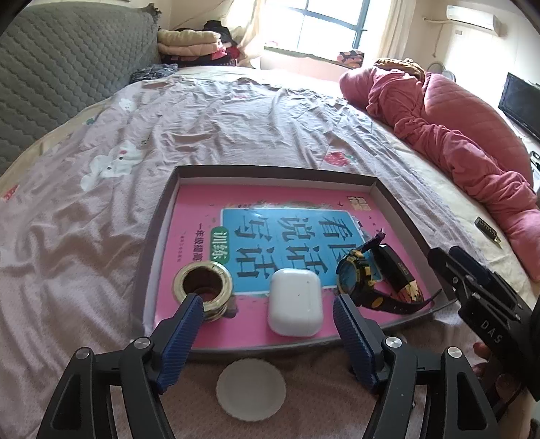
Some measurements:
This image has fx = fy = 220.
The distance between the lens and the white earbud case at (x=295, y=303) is 6.4 inches.
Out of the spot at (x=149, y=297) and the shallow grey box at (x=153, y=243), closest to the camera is the spot at (x=149, y=297).
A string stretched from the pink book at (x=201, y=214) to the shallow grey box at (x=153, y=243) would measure 3.0 inches.
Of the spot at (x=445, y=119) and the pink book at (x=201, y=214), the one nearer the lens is the pink book at (x=201, y=214).
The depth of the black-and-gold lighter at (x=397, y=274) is 7.9 inches.
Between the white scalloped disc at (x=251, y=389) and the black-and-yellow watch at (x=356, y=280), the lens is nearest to the white scalloped disc.
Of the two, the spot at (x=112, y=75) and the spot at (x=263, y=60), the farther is the spot at (x=263, y=60).
